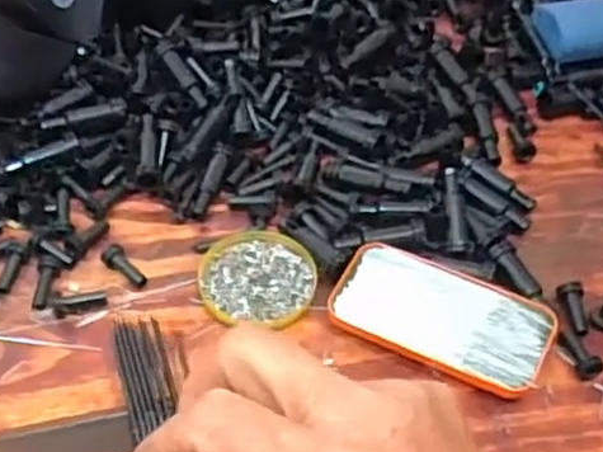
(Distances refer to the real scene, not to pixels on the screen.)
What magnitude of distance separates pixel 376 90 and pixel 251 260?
193mm

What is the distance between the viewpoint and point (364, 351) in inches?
21.64

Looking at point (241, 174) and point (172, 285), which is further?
point (241, 174)

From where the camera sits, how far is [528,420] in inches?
20.18

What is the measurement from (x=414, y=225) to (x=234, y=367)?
38.6cm

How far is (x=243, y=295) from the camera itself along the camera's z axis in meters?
0.570

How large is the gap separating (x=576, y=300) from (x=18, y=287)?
400 mm

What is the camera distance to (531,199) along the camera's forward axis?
0.641m

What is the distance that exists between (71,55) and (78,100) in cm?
5.8

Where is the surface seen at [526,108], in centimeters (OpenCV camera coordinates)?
(18.9, -9.6, 71.7)

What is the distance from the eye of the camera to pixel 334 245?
59.9 cm

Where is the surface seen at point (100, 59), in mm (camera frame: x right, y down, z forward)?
(-174, -140, 695)

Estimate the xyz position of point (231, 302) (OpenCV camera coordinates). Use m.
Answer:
(-0.051, 0.056, 0.564)

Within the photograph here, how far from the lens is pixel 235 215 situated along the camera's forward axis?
634 mm

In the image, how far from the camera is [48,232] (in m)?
0.593

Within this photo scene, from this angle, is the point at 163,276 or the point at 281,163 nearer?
the point at 163,276

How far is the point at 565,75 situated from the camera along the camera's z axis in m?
0.731

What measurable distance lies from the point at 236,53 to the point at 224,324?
25.8cm

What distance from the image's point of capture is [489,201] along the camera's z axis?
0.631m

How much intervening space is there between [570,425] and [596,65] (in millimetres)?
347
